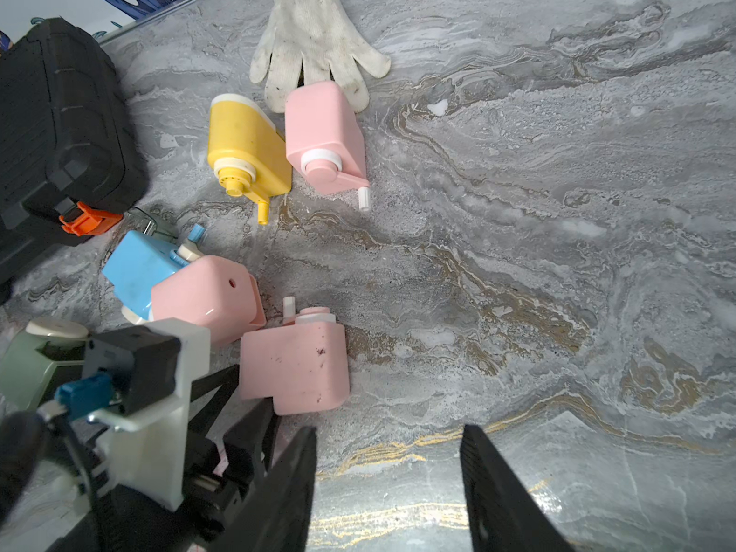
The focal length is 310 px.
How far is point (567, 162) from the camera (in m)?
0.292
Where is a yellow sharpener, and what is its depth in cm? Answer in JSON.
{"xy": [248, 150], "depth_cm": 28.8}
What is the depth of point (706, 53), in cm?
28.8
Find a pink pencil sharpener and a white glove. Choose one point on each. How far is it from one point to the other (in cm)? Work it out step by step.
Pink pencil sharpener: pixel (294, 364), depth ≈ 26.1 cm
White glove: pixel (313, 40), depth ≈ 36.3 cm
Offset in the image plane ≈ 32.0 cm
Depth offset = 36.3 - 26.1 = 10.2 cm
Distance = √(offset in the image plane² + depth offset²) = √(32.0² + 10.2²) = 33.6 cm
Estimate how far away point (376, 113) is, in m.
0.357
